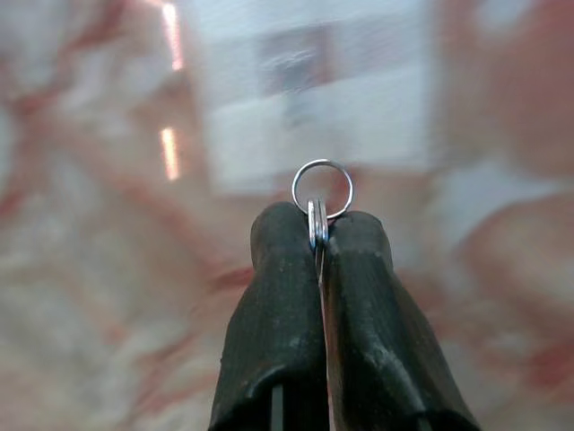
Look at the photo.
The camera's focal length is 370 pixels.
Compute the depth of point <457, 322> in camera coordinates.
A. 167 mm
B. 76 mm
A.
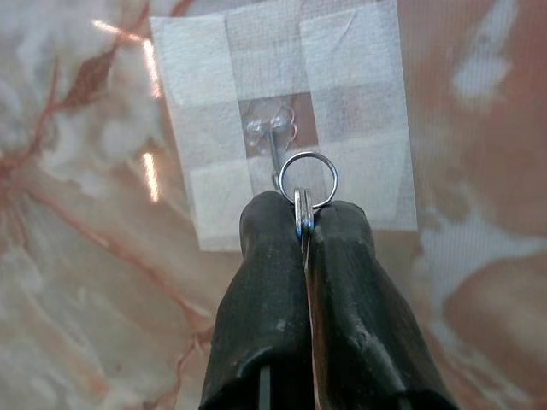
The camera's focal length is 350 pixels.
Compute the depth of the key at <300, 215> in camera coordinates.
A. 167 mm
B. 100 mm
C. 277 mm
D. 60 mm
B.
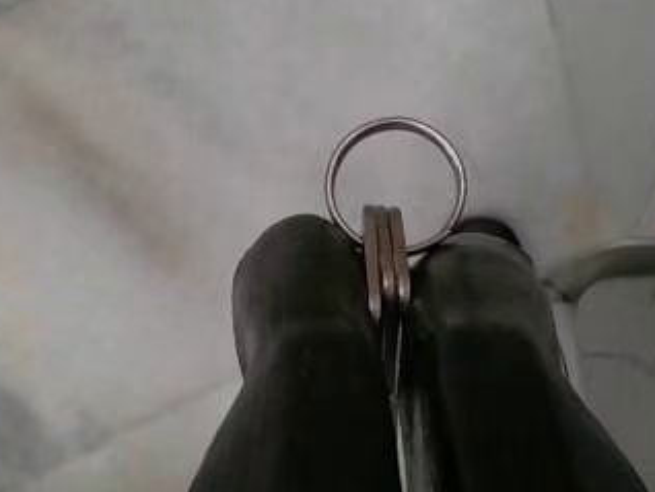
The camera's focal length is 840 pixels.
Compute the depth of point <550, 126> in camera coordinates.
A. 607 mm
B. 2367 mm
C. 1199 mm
A.
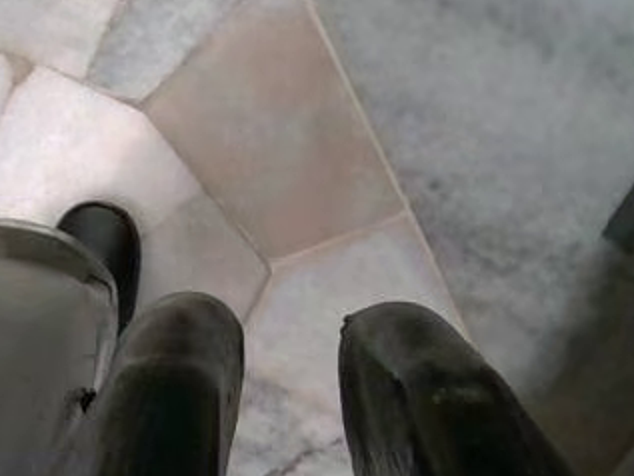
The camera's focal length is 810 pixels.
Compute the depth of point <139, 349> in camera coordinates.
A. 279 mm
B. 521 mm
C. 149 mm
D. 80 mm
D.
